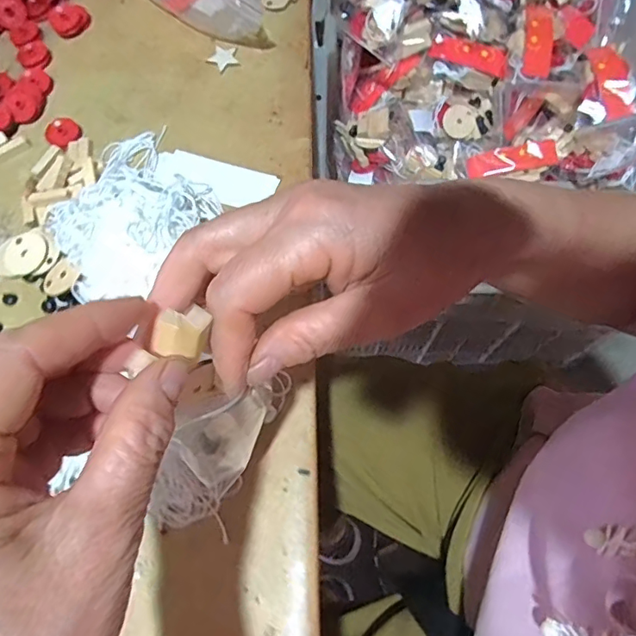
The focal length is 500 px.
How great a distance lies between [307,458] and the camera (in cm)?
32.7

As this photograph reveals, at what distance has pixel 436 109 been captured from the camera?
1.780 ft

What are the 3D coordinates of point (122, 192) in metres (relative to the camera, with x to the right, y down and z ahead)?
(-0.145, -0.093, 0.374)

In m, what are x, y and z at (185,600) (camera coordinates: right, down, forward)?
(-0.080, 0.171, 0.306)

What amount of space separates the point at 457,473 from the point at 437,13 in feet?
1.507

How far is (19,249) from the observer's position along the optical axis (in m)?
0.382

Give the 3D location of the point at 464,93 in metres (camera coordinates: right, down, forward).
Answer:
(0.157, -0.240, 0.539)

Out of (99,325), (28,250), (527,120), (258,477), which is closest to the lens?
(99,325)

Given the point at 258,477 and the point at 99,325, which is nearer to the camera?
the point at 99,325

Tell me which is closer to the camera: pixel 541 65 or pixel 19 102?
pixel 19 102

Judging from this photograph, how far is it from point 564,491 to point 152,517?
0.256 meters

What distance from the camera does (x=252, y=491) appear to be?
0.322 m

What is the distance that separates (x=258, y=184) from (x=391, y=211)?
0.798 feet

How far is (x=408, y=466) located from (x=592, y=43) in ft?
1.531

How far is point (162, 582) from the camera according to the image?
1.012 ft

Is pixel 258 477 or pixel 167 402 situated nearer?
pixel 167 402

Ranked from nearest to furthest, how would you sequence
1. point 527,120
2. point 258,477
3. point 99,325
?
point 99,325
point 258,477
point 527,120

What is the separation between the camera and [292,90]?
1.409 feet

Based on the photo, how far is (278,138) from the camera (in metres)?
0.414

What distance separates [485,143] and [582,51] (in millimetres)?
125

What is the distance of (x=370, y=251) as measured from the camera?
178mm

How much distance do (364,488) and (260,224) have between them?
35.4cm

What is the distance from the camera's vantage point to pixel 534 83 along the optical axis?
0.491 meters
